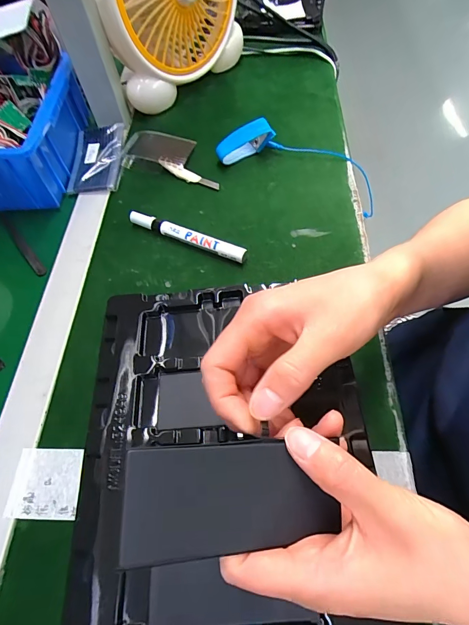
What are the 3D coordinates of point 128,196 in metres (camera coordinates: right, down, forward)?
(-0.129, -0.142, 0.435)

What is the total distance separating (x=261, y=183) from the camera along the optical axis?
43.4 cm

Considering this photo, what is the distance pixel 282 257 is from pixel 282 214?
6.3 cm

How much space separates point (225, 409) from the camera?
0.190 m

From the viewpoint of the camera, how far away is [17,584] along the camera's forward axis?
253mm

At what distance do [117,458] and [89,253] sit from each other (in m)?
0.231

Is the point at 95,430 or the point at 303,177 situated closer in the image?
the point at 95,430

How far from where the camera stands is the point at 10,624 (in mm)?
242

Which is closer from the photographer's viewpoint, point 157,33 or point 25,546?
point 25,546

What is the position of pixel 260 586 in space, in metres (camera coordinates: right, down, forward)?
(0.011, 0.123, 0.160)

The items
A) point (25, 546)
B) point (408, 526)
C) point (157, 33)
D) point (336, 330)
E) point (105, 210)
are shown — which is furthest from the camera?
point (157, 33)

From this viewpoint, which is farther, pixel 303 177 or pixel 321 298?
pixel 303 177

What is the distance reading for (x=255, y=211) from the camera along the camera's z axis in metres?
0.414

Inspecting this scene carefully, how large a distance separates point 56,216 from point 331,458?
0.427 meters

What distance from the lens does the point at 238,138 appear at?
1.426 feet

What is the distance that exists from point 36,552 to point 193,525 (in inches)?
6.97

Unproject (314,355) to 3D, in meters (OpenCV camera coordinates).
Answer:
(0.041, 0.022, 0.185)

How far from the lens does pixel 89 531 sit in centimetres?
25.8

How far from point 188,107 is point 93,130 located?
0.442ft

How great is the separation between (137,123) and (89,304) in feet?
0.949

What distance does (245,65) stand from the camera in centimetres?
55.0

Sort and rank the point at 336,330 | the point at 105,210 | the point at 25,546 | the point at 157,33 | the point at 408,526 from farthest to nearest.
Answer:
1. the point at 157,33
2. the point at 105,210
3. the point at 25,546
4. the point at 336,330
5. the point at 408,526

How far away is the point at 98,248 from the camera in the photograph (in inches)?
15.66
